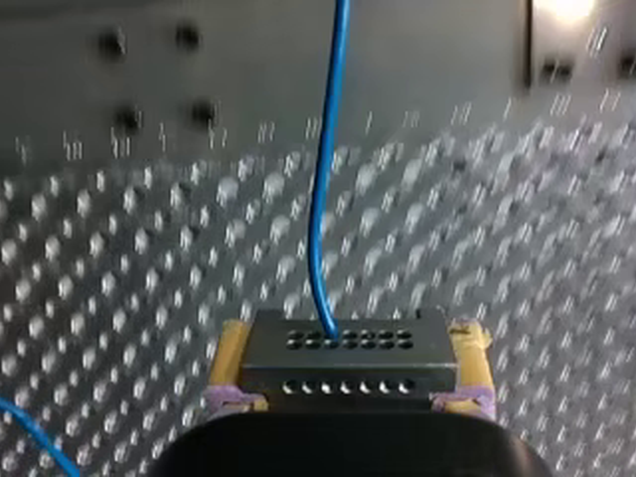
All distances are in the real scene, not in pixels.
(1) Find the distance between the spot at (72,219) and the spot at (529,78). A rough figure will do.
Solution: Around 20 cm.
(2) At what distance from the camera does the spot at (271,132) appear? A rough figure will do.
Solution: Around 24 cm.
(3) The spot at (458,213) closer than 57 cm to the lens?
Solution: Yep.
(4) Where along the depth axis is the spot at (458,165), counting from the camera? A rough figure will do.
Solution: Around 24 cm.
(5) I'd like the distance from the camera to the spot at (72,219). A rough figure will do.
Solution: Around 26 cm.
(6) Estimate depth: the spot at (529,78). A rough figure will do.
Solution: Around 23 cm.
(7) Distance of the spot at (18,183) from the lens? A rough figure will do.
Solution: Around 25 cm.
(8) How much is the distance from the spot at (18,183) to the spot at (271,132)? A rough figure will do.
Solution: Around 11 cm.
